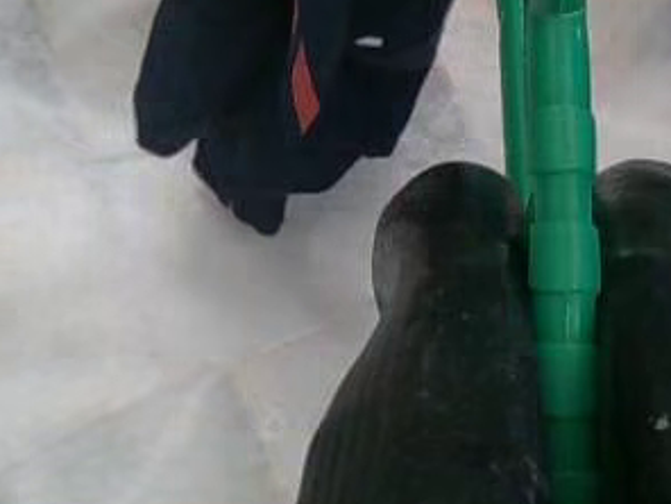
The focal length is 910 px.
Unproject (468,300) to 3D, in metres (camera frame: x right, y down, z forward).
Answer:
(0.010, 0.004, 0.070)

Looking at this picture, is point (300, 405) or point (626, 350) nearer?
point (626, 350)

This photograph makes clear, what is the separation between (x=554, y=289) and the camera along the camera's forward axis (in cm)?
7.2

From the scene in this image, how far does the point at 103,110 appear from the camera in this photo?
0.759 m

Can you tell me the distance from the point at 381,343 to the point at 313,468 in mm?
10

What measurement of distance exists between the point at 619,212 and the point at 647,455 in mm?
25

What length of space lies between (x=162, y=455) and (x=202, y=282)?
0.135 metres

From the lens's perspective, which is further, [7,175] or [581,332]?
[7,175]

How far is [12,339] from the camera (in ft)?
2.355

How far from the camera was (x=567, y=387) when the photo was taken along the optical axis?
68mm

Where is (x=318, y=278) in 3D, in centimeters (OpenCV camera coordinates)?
(-1.2, 2.1, 75.5)

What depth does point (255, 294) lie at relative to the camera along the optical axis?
759mm

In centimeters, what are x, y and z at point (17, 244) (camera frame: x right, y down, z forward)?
(-23.9, -0.7, 73.1)

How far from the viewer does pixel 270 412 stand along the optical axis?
0.727 metres

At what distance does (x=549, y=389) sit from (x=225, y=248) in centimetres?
70.2

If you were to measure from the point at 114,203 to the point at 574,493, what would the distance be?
0.710 metres

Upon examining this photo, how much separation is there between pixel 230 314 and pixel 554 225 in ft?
2.276

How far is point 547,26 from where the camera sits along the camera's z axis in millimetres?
77

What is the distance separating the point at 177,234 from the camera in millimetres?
755

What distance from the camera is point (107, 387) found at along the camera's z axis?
732mm

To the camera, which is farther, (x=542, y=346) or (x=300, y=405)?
(x=300, y=405)
